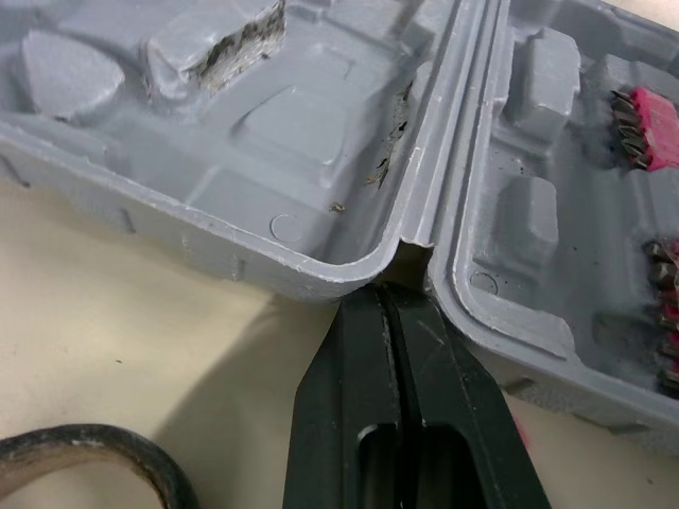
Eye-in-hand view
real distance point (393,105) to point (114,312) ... 10 cm
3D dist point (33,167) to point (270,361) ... 6 cm
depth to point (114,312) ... 9 cm
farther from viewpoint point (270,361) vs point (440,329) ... point (270,361)
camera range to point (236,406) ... 8 cm
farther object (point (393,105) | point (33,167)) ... point (393,105)
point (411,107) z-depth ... 11 cm
